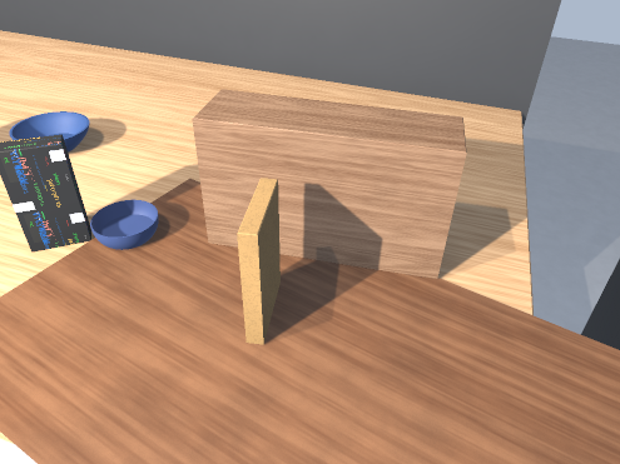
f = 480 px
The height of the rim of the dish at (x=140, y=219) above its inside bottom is 2 centimeters.
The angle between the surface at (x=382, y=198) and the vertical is 0 degrees.
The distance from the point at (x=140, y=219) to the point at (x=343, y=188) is 25 centimeters.
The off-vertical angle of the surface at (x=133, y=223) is 90 degrees.
